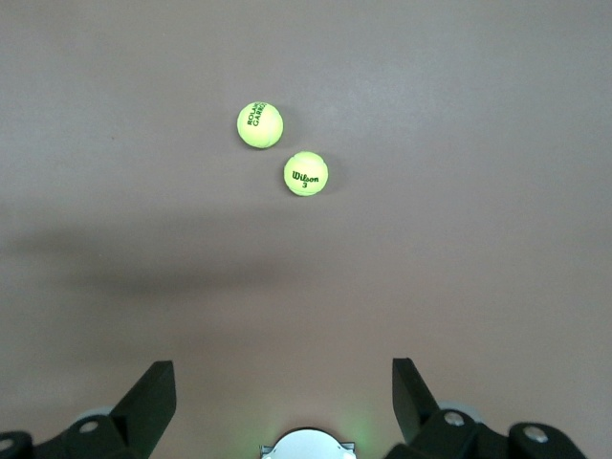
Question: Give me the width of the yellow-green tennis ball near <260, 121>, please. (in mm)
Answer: 65 millimetres

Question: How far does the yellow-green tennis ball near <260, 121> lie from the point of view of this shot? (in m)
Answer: 0.528 metres

